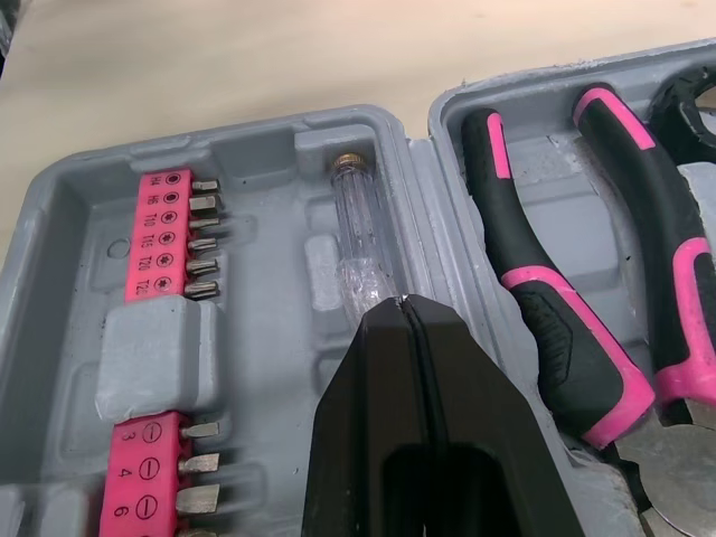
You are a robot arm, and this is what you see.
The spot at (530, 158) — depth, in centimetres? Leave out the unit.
14.3
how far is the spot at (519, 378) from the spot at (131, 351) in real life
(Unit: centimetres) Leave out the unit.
9.4
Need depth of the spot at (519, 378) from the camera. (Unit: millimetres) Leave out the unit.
99
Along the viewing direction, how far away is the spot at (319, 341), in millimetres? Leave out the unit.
115
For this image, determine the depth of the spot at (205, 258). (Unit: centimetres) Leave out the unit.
13.1
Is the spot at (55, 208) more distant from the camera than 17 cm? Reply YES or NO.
NO
